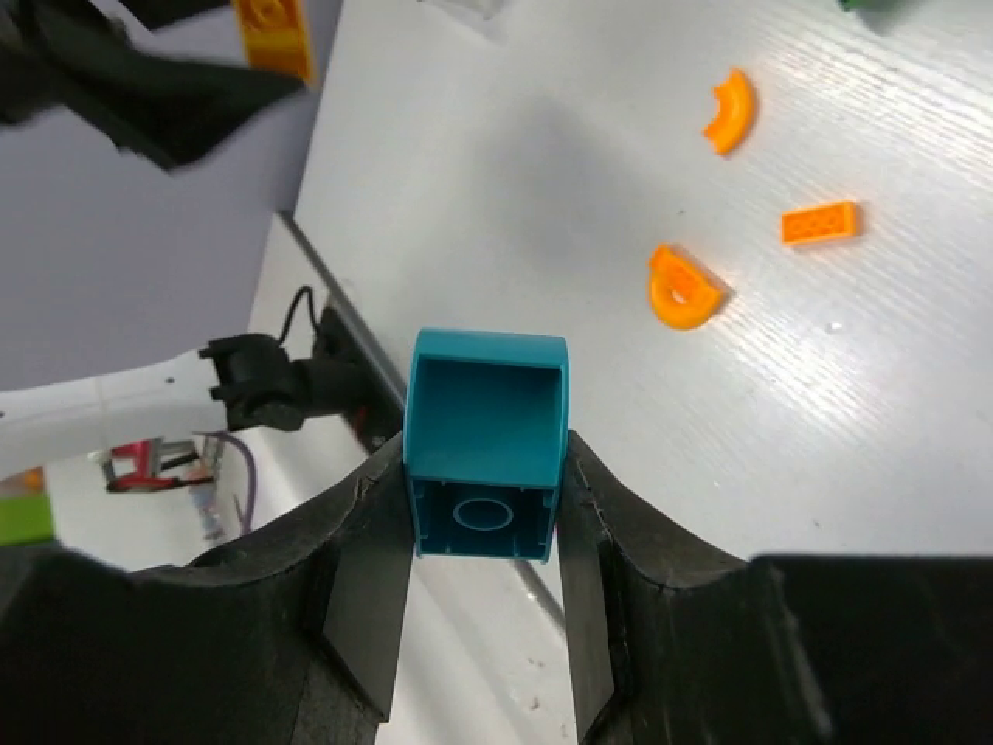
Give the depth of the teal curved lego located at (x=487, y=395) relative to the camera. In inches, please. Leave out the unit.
5.0
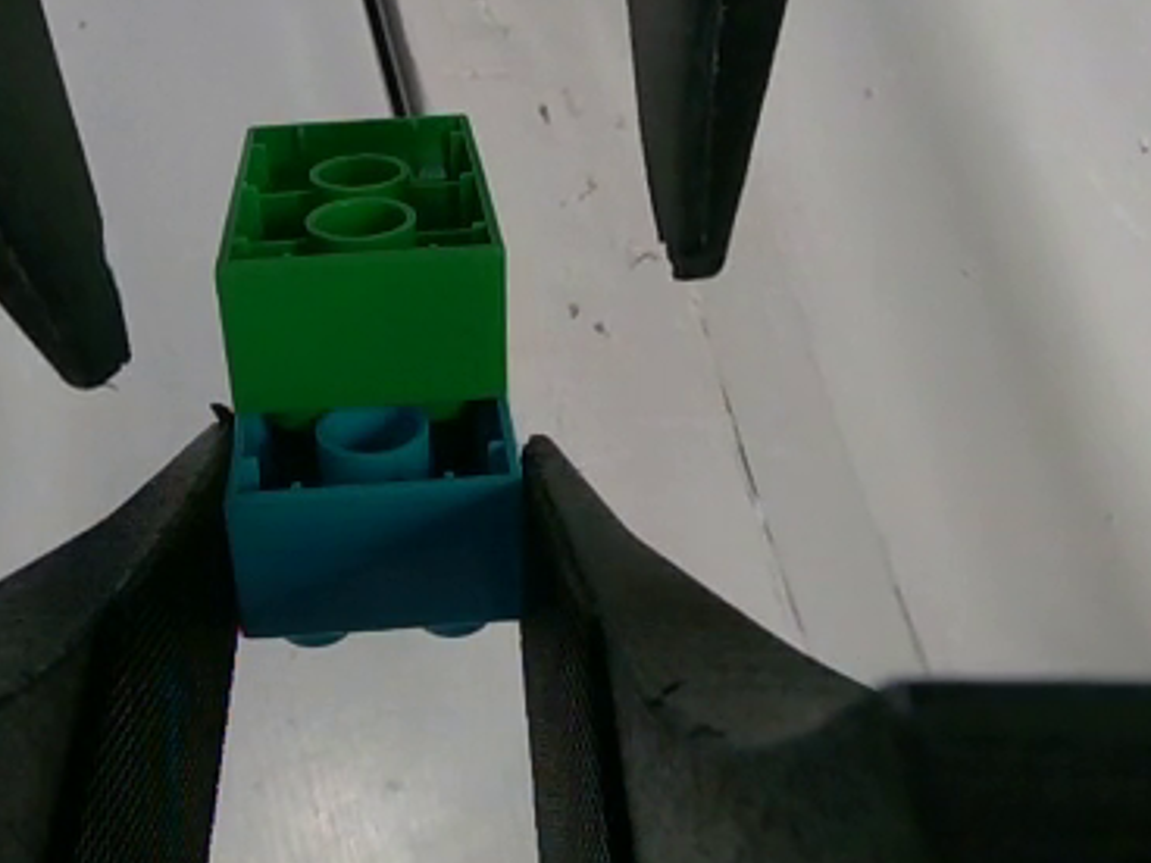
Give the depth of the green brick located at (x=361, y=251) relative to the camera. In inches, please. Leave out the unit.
5.4
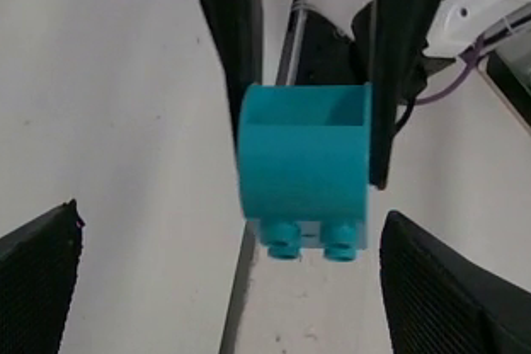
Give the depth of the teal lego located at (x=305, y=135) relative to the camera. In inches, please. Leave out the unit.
6.4
